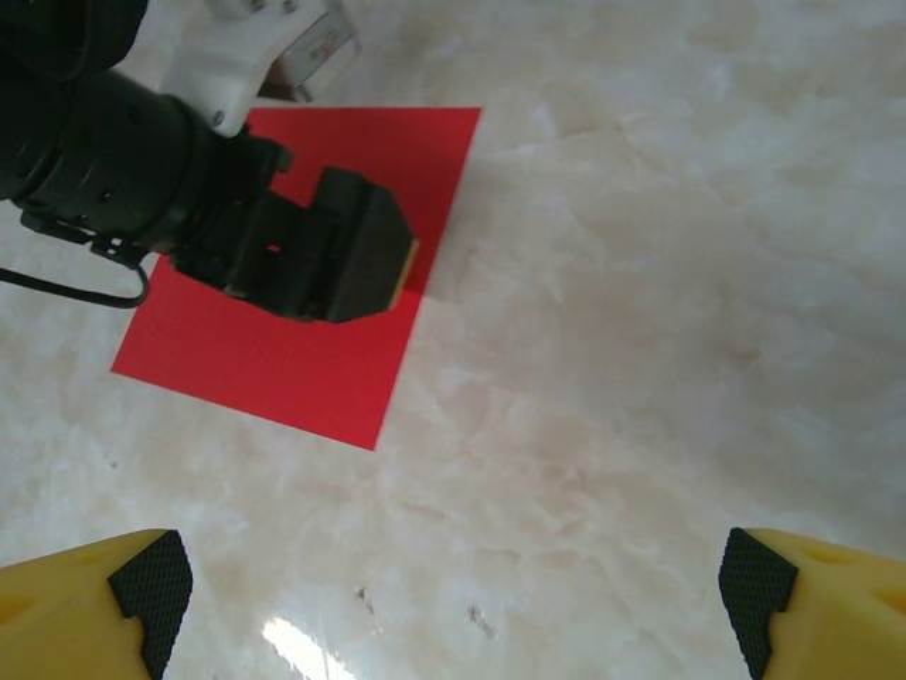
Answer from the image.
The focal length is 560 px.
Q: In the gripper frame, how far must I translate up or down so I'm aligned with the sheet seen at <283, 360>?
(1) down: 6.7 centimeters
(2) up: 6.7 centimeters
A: (1) down: 6.7 centimeters
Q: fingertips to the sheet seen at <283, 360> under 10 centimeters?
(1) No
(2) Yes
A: (1) No
